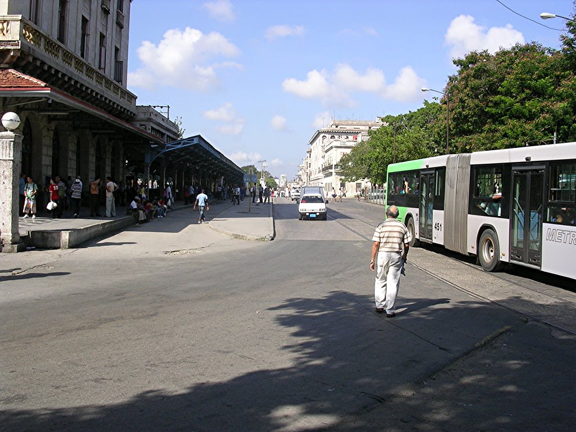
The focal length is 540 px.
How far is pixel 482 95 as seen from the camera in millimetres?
33094

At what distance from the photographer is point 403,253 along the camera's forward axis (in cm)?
803

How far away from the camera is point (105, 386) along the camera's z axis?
5000 millimetres

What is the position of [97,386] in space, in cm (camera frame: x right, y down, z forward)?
(-177, 158, 500)

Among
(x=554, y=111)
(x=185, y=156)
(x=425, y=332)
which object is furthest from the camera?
(x=185, y=156)

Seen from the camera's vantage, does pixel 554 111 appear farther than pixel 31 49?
Yes

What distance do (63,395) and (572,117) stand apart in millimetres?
28798

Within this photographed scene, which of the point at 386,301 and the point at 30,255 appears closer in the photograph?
the point at 386,301

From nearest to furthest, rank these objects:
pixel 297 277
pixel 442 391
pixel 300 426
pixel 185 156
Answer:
1. pixel 300 426
2. pixel 442 391
3. pixel 297 277
4. pixel 185 156

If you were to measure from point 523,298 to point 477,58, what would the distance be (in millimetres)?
28123

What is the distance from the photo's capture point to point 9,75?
17.3 m

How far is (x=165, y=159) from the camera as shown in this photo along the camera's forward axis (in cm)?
3478

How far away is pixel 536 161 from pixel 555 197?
3.76ft

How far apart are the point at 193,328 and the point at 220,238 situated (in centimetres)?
1452

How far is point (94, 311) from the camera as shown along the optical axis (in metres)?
8.16

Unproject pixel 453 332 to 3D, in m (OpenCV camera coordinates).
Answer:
(2.23, 1.57, 7.26)

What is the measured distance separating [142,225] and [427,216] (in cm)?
1313

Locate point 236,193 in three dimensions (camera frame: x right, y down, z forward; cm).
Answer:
(-465, -206, 4869)

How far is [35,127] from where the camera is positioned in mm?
23094

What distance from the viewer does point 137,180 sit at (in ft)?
145

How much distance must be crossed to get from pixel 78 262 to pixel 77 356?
8.44 metres

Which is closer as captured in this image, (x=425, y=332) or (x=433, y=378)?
(x=433, y=378)

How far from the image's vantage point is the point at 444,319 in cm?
801
